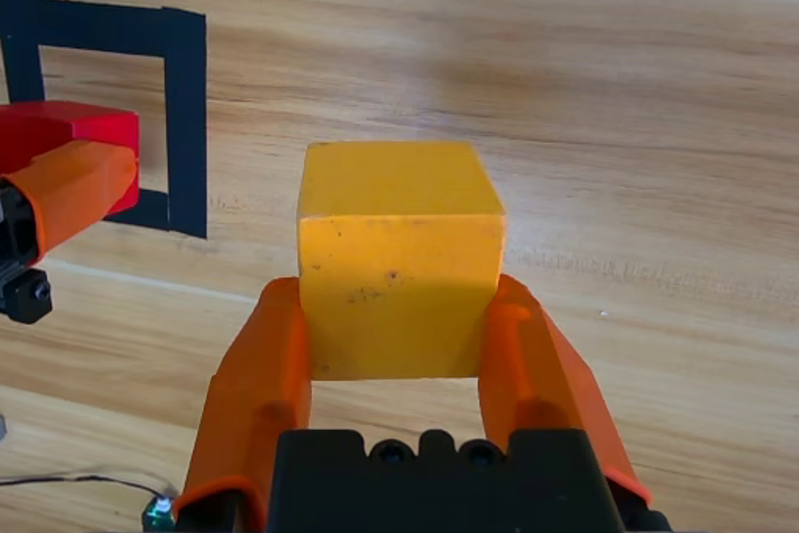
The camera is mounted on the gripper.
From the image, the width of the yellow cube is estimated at 0.040 meters.
